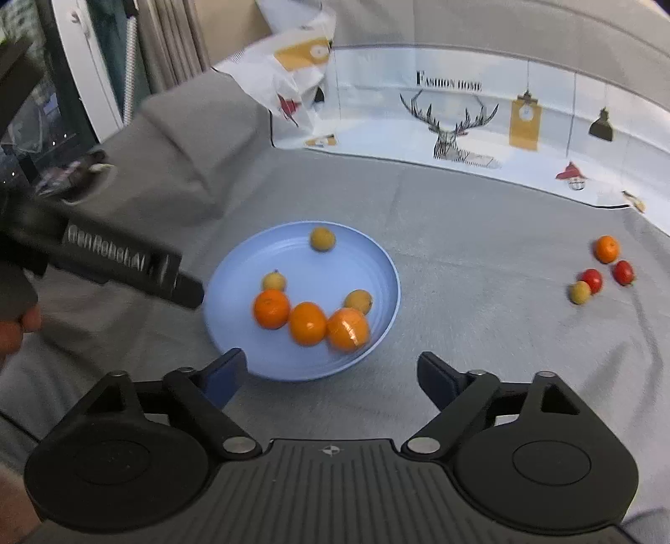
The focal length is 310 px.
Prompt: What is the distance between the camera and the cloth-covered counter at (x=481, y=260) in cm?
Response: 34.1

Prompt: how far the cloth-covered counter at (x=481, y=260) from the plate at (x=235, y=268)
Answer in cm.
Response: 28.6

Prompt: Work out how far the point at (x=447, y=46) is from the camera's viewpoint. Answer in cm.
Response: 42.7

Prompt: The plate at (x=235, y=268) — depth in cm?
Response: 34.5

